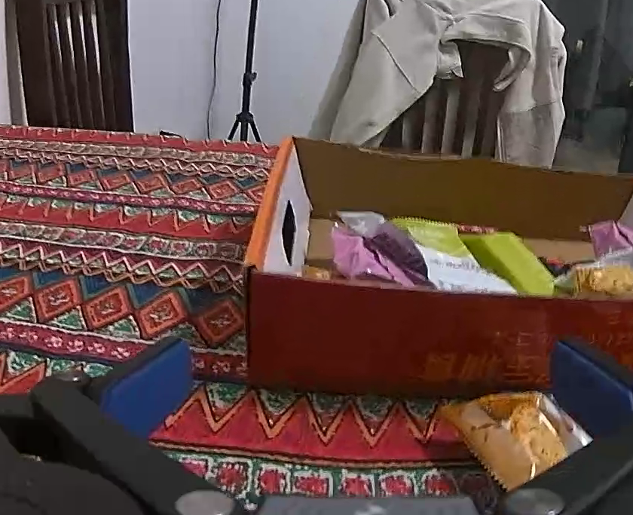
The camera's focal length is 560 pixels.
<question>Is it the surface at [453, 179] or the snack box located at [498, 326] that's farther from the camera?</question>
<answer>The surface at [453, 179].</answer>
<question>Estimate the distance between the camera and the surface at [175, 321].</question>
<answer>33.4 centimetres.</answer>
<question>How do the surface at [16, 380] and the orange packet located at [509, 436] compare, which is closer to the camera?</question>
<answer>The orange packet located at [509, 436].</answer>
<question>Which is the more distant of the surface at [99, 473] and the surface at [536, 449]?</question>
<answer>The surface at [536, 449].</answer>
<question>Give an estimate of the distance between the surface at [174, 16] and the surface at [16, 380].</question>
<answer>132.9 centimetres.</answer>
